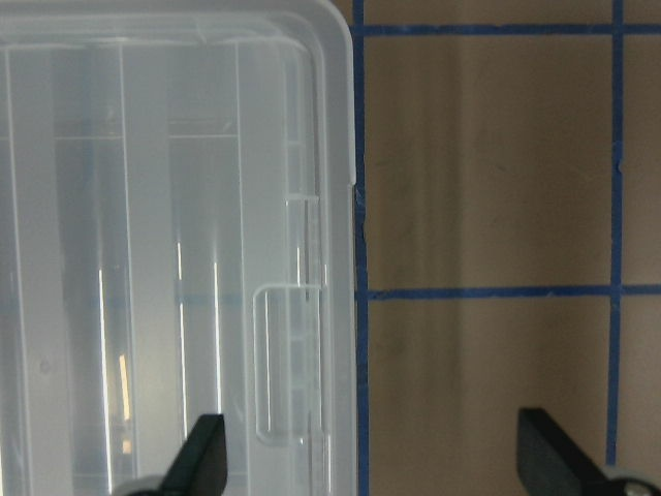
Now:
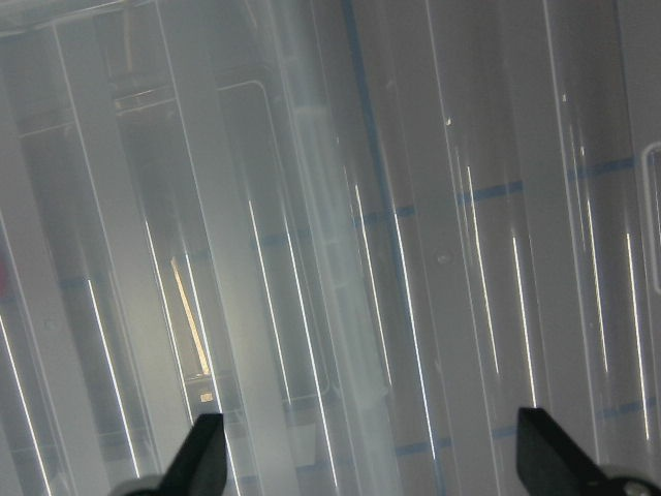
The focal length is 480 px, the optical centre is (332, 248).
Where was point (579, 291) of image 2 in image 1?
hidden
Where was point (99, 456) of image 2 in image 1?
out of view
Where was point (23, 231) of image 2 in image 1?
out of view
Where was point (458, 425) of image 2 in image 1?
out of view
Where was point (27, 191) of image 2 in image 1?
out of view
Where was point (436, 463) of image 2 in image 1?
out of view
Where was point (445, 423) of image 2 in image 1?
out of view
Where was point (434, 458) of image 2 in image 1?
out of view
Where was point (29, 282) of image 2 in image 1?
out of view
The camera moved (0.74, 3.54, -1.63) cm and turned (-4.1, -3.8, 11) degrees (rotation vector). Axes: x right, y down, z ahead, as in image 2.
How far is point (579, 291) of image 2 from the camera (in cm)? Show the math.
Match in image 1: hidden, so can't triangulate
Depth ≈ 46.7 cm
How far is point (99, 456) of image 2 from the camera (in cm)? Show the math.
Match in image 1: out of view, so can't triangulate
Depth ≈ 49.2 cm
